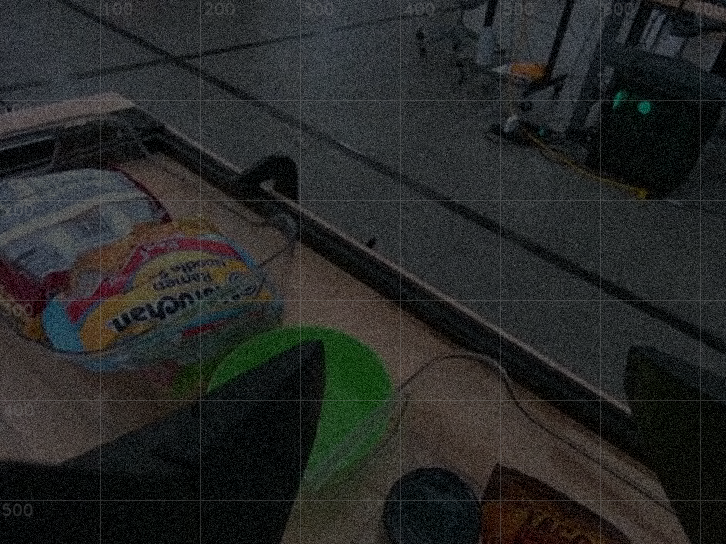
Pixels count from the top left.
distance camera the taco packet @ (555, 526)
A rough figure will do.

About 246 millimetres.

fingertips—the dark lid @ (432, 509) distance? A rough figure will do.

About 141 millimetres.

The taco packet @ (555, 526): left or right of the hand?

Right.

